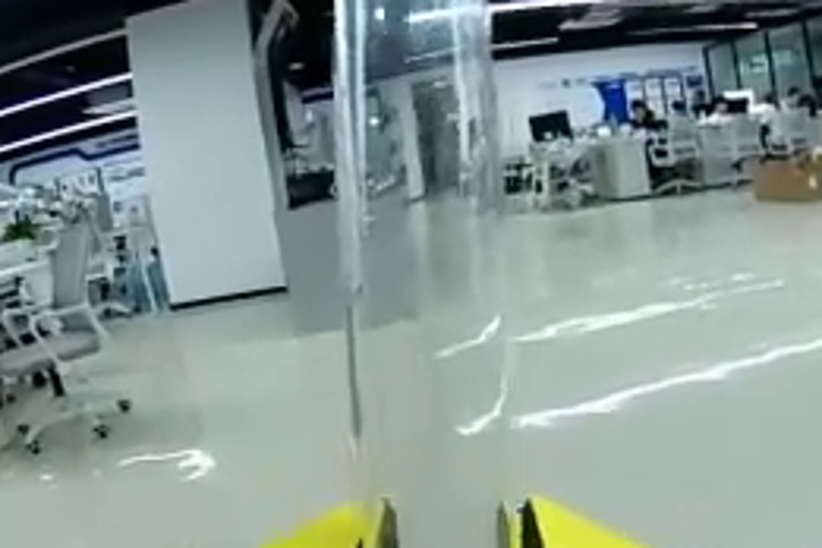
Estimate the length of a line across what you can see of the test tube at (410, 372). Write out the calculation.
True size ≈ 2.2 cm
Opposite edges: (349, 375), (507, 368)
Size in pixels = √((507 - 349)² + (375 - 368)²) = 158 px
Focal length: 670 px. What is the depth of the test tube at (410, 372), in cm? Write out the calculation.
Distance from the camera = focal length · true size / size in pixels = 670 · 2.2 / 158 = 9.3 cm
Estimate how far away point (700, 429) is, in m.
2.005
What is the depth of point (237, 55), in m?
4.498
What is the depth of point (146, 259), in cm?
470.1
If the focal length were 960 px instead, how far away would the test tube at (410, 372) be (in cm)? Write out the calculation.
Distance from the camera = focal length · true size / size in pixels = 960 · 2.2 / 158 = 13.4 cm
